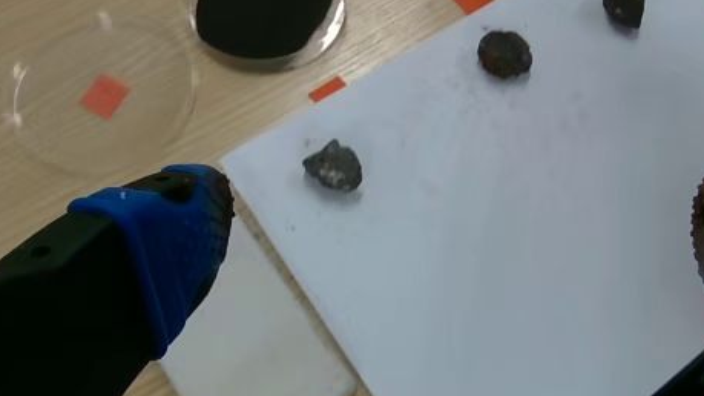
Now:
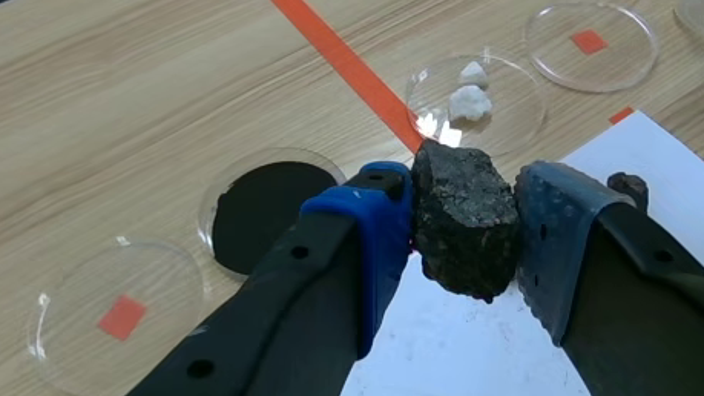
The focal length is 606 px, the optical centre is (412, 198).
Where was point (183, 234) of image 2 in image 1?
[165, 15]
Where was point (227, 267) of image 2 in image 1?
[218, 50]
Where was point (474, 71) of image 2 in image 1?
out of view
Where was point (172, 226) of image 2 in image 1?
[152, 7]
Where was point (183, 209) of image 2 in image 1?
out of view
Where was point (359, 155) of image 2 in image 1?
out of view
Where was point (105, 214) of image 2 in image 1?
out of view
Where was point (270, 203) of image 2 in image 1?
out of view
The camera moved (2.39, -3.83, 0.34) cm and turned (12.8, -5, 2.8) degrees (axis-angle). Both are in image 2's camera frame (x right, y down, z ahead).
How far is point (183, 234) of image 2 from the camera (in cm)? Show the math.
Same point in image 1: (165, 15)
Lens distortion: small
Corrected for the turn = (165, 15) rotated by (-12.8, 5, -2.8) degrees = (228, 169)
Shift in y = 169 − 234 = -65 px
Pixels from centre = 169 − 198 = -29 px
Depth = (focal length × move down − pixels from centre × move ahead) ÷ shift = (606 × (-3.83) − (-29) × 0.34) ÷ (-65) = (-2320.98 − (-9.86)) ÷ (-65) = -2311.12 ÷ (-65) = 35.6 cm
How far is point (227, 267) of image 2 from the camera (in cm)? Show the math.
Same point in image 1: (218, 50)
Lens distortion: small
Corrected for the turn = (218, 50) rotated by (-12.8, 5, -2.8) degrees = (276, 198)
Shift in y = 198 − 267 = -69 px
Pixels from centre = 198 − 198 = 0 px
Depth = (focal length × move down − pixels from centre × move ahead) ÷ shift = (606 × (-3.83) − 0 × 0.34) ÷ (-69) = (-2320.98 − 0) ÷ (-69) = -2320.98 ÷ (-69) = 33.6 cm
